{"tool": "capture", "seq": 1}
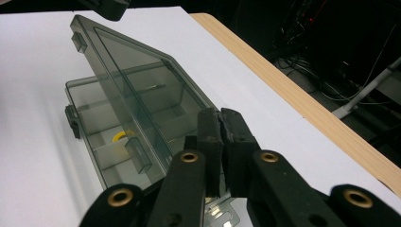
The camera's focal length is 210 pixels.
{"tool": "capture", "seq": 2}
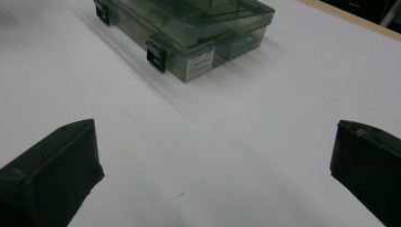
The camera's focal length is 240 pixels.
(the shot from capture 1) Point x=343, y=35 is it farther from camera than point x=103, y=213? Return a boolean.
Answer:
true
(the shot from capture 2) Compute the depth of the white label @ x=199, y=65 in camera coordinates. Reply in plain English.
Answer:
I'd say 0.237m.
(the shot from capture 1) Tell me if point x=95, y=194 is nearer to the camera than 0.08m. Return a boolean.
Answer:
false
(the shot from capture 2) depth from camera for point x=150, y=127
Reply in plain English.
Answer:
It's 0.201m away.
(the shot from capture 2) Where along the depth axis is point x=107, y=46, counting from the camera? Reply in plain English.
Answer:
It's about 0.272m away.
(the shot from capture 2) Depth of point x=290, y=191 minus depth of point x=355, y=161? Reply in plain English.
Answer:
By about 0.092m.
